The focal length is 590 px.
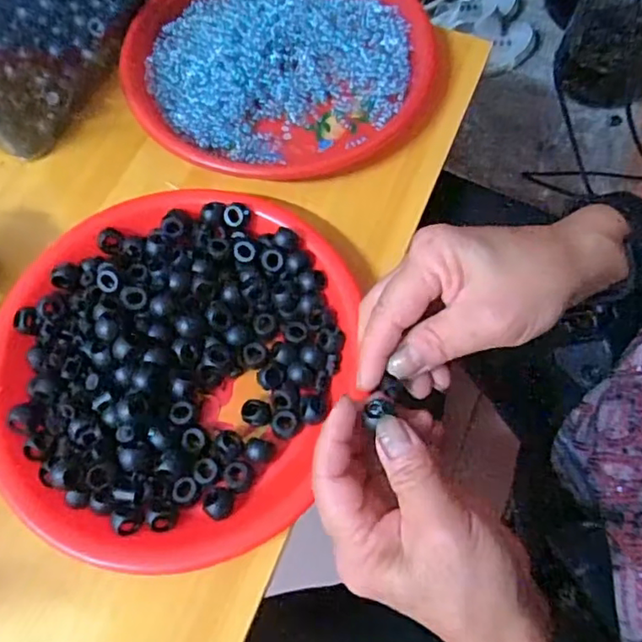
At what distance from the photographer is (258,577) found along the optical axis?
0.337m

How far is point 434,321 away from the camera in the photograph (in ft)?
0.913

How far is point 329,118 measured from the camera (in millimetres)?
447

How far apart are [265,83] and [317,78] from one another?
0.042 meters

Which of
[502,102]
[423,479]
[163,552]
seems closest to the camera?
[423,479]

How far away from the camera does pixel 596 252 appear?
0.901 ft

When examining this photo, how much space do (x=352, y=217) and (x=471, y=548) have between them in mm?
243

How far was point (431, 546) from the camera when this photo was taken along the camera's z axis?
0.832ft

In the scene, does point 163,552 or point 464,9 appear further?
point 464,9

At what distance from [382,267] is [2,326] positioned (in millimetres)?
249

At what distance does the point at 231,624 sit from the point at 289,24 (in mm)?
428

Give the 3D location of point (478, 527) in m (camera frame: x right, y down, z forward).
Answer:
(0.068, 0.088, 0.259)

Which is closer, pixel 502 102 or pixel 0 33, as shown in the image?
pixel 0 33

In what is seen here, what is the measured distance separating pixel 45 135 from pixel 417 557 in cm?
39.7

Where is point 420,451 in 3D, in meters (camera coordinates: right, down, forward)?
(0.046, 0.060, 0.276)

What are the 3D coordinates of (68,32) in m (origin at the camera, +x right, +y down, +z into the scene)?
(-0.198, -0.227, 0.446)

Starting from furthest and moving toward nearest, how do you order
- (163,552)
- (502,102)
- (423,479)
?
1. (502,102)
2. (163,552)
3. (423,479)

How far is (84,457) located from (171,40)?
338 millimetres

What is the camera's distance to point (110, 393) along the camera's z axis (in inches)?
13.55

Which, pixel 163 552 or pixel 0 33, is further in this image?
pixel 0 33

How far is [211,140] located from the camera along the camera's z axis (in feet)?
1.427

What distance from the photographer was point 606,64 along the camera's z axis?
3.034ft

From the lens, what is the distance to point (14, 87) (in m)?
0.435
